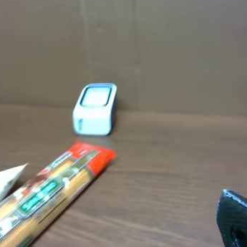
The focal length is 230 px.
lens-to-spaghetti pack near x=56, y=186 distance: 13.6 in
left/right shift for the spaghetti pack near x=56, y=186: 2.8 in to the left
